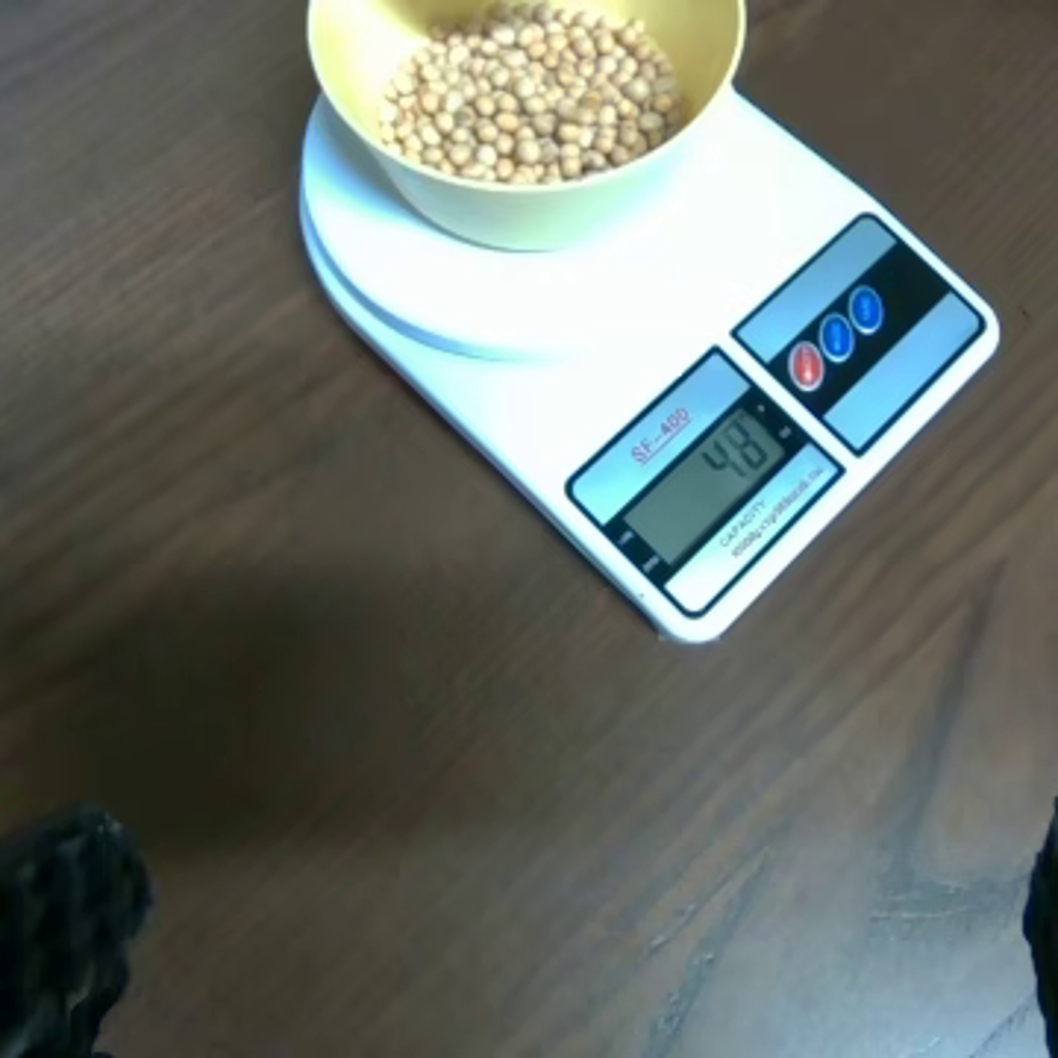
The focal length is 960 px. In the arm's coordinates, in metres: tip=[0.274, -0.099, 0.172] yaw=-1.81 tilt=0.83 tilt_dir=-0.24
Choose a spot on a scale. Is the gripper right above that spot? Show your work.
Scale: at (765, 442)
Going straight down, the gripper lands at: (592, 891)
Offset right in the image ≈ 0.051 m
Offset up in the image ≈ 0.127 m
Image right, in the arm's axes = (cos(yaw), sin(yaw)) = (cos(-1.81), sin(-1.81)) = (-0.237, -0.972)
Image up, in the arm's axes = (-sin(yaw), cos(yaw)) = (0.972, -0.237)
Move = offset right × image right + offset up × image up = 0.051 × (-0.237, -0.972) + 0.127 × (0.972, -0.237) = (0.111, -0.080) m
Goal = tip + move = (0.274, -0.099) + (0.111, -0.080) = (0.385, -0.179) m
Distance to move = √(0.111² + (-0.080)²) = 0.137 m
Lined up (within 0.02 m)? 0.137 ≥ 0.02, so no
